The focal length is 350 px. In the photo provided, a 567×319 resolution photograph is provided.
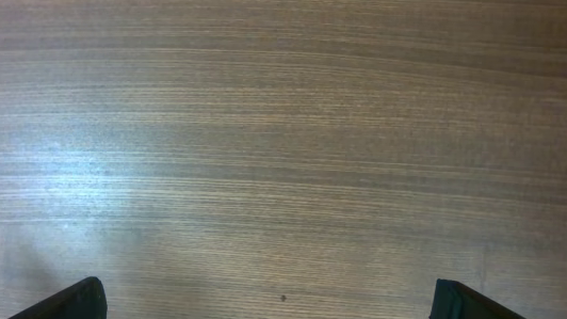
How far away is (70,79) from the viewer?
0.36 meters

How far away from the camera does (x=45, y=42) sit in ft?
1.20

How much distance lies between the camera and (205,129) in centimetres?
34.0

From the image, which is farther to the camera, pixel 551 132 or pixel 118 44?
pixel 118 44

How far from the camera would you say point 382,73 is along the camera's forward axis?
344 millimetres

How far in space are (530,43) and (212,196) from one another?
342 millimetres

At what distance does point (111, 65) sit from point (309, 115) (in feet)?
0.70

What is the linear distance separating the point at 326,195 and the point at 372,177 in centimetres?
4.6

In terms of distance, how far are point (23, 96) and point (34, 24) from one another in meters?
0.08

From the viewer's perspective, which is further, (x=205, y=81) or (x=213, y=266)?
(x=205, y=81)

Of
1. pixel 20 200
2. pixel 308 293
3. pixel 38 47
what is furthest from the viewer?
pixel 38 47

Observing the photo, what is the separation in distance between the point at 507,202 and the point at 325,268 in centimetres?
17.6

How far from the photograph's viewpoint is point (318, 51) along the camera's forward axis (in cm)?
35.1

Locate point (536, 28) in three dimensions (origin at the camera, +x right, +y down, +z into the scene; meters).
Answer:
(0.248, -0.128, 0.347)

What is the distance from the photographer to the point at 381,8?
0.36 m

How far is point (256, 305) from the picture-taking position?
0.31 metres

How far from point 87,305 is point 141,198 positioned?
0.855 feet

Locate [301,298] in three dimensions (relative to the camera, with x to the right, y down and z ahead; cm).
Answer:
(1.6, 12.4, 30.6)

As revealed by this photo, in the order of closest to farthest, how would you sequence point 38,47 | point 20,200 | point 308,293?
point 308,293 < point 20,200 < point 38,47

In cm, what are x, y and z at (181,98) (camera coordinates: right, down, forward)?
(-10.2, -6.1, 34.7)

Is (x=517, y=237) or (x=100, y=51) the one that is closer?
(x=517, y=237)

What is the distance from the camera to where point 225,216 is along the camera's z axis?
0.32m

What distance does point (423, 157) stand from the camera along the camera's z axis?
1.070 feet
